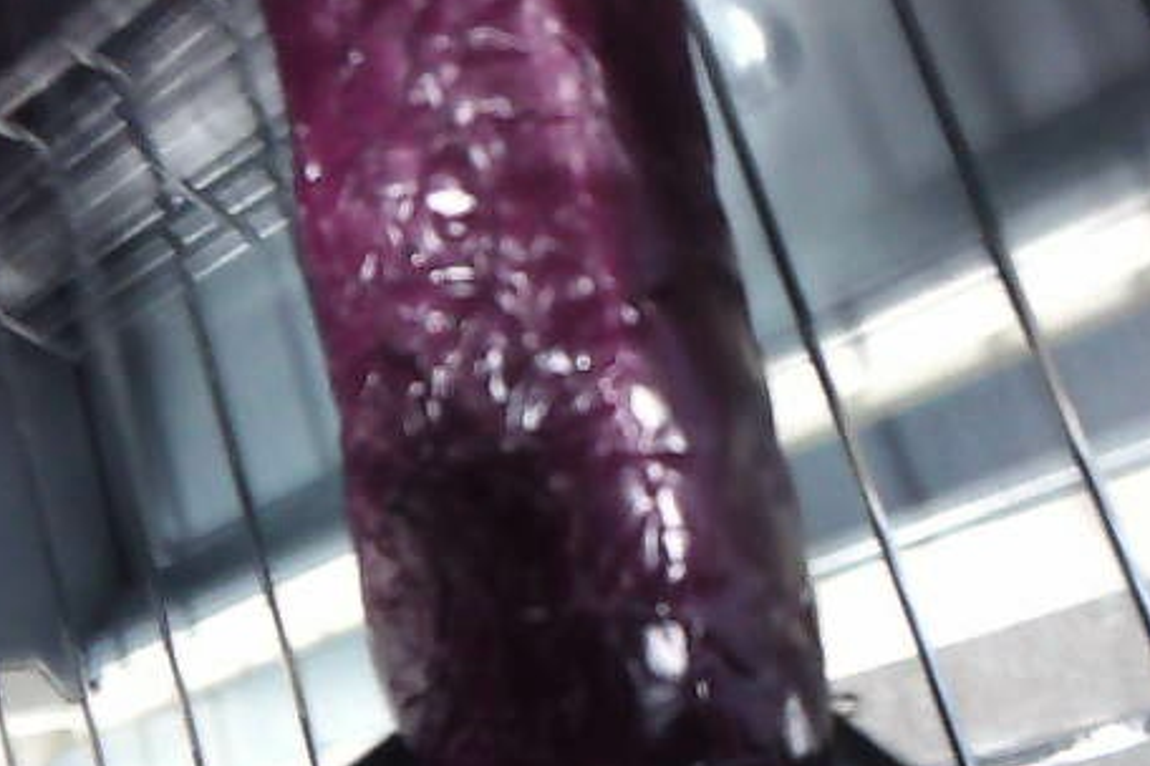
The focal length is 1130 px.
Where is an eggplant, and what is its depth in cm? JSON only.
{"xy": [538, 442], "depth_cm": 9.4}
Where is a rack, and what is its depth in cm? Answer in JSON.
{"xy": [997, 467], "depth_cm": 16.2}
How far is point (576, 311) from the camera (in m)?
0.092
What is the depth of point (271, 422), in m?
0.246
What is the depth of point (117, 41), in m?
0.228
